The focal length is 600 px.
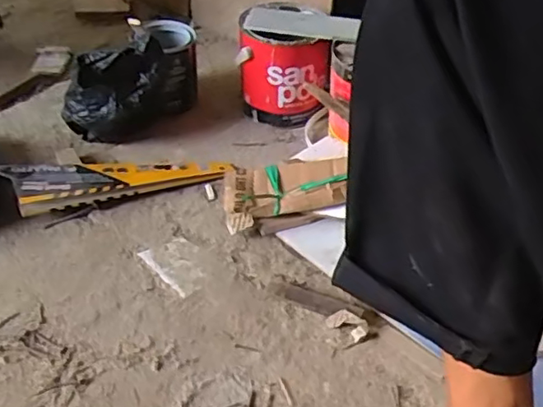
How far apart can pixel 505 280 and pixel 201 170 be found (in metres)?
0.582

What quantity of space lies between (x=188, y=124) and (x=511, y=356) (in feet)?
2.258

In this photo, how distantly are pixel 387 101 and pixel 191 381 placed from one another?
1.338 feet

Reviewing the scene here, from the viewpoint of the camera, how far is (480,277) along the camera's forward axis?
1.330 ft

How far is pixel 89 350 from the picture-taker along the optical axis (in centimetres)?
67.8

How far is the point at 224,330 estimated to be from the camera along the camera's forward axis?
2.338ft

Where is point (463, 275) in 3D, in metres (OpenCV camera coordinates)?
(0.133, 0.049, 0.411)

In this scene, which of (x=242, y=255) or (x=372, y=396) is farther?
(x=242, y=255)

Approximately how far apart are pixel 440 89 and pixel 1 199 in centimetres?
63.8

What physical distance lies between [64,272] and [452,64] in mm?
576

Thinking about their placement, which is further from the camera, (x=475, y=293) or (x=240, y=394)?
(x=240, y=394)

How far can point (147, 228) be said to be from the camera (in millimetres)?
826

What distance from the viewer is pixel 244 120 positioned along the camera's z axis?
1031 millimetres

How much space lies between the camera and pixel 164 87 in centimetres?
98.0

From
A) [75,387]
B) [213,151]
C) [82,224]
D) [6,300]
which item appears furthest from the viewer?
[213,151]

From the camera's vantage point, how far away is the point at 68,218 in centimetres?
82.7

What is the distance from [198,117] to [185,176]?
16.9 centimetres

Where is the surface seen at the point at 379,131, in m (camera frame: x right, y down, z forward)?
(0.076, -0.051, 0.420)

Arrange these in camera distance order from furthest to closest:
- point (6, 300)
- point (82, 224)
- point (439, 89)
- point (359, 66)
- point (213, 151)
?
point (213, 151) > point (82, 224) > point (6, 300) > point (359, 66) > point (439, 89)

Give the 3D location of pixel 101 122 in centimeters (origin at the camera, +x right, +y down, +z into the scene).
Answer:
(-25.3, -12.1, 90.4)

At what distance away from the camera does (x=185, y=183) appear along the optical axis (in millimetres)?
888

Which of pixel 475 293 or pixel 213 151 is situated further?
pixel 213 151

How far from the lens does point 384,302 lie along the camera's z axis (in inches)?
18.45
